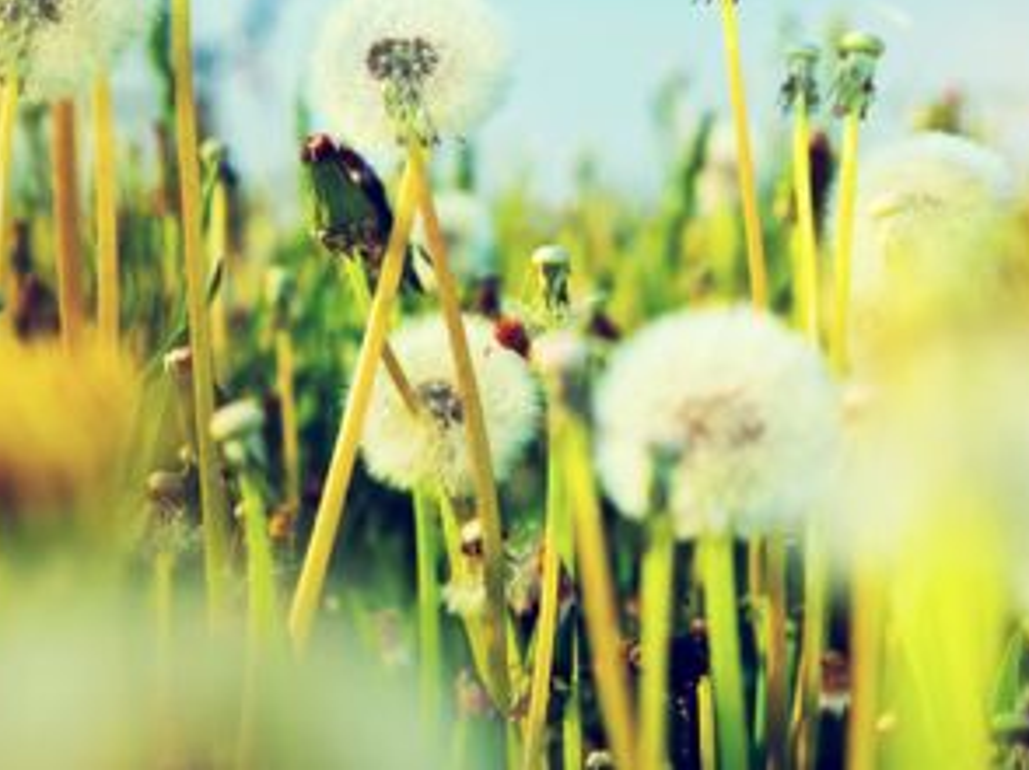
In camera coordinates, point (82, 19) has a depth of 481mm.
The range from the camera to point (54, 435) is 446mm.
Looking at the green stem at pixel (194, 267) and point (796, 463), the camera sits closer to point (796, 463).
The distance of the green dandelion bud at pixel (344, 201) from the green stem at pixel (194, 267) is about 31mm.
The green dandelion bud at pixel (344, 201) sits 478mm from the camera.
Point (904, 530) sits 435mm from the camera.
